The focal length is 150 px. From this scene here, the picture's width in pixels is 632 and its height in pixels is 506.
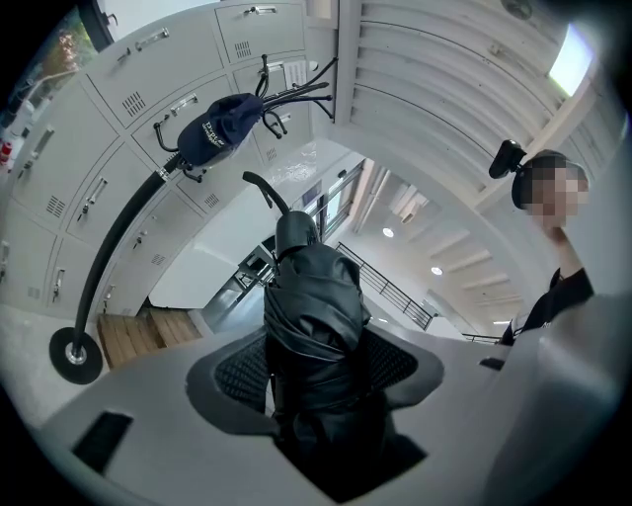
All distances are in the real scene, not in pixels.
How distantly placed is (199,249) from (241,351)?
946mm

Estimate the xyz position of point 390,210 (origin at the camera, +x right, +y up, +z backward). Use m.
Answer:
(2.698, 1.504, -4.940)

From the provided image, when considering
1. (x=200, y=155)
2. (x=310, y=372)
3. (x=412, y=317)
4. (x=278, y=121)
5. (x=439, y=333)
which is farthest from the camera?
(x=412, y=317)

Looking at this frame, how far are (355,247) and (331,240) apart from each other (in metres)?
1.201

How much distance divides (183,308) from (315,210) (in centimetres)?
307.1

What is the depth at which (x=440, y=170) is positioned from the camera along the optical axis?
115.2 cm

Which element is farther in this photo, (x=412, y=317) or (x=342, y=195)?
(x=412, y=317)

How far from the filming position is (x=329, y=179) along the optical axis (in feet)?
8.001

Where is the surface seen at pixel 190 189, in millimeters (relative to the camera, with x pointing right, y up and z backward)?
(-590, 295, -550)

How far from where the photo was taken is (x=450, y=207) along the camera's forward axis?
3.964ft

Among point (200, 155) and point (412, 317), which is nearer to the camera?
point (200, 155)

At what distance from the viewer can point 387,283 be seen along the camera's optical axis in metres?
5.965

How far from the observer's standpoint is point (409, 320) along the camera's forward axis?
17.825 ft

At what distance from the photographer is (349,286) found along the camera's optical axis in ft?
0.325

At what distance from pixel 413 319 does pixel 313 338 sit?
737.6cm

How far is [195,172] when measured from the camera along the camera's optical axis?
0.516 m

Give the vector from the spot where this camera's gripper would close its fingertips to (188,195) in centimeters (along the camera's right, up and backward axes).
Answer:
(-61.3, 32.3, -44.7)

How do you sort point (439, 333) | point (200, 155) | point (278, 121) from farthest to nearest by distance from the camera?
1. point (439, 333)
2. point (278, 121)
3. point (200, 155)

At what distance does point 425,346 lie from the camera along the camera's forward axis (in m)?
0.060

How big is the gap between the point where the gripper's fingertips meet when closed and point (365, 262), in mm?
6540

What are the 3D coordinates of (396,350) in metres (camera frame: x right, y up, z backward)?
(0.045, -0.055, -0.068)

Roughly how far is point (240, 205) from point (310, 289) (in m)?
0.923

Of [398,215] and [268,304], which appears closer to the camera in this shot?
[268,304]

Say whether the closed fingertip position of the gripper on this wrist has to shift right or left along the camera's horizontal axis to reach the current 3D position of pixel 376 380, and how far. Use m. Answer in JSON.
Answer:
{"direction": "right", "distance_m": 0.035}

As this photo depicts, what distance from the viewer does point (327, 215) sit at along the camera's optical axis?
14.258 ft

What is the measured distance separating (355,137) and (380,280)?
18.858 feet

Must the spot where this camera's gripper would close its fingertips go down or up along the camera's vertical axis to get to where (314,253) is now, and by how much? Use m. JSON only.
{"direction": "up", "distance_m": 0.052}
